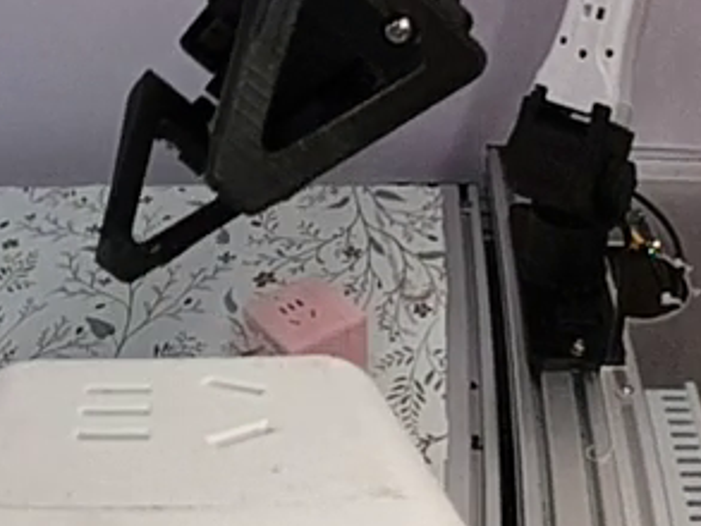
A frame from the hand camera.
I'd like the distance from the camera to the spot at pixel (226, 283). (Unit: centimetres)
64.5
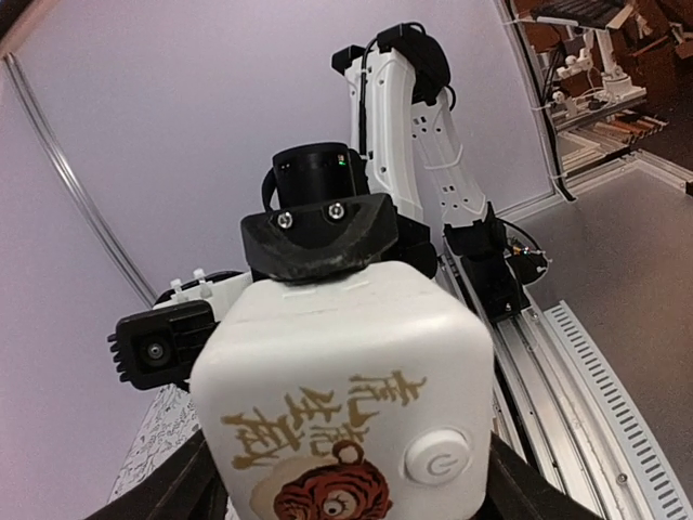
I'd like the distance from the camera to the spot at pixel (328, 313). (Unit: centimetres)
7.0
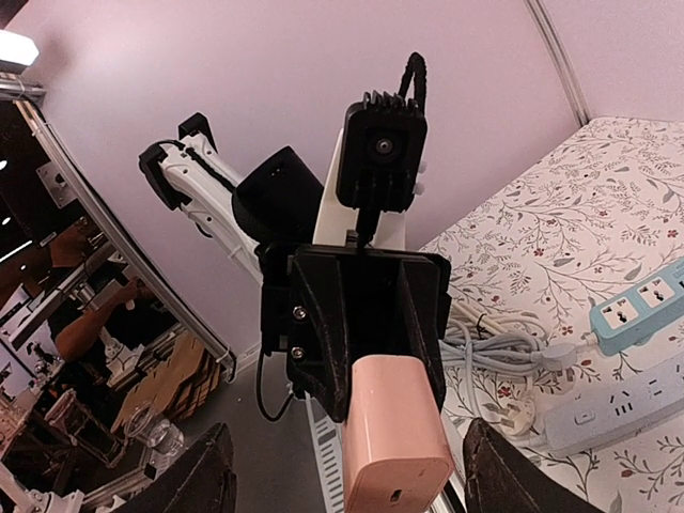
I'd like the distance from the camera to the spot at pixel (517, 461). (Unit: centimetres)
6.6
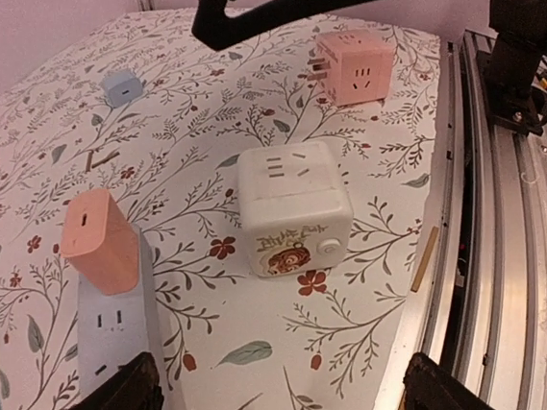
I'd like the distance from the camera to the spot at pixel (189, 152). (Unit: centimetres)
27.9
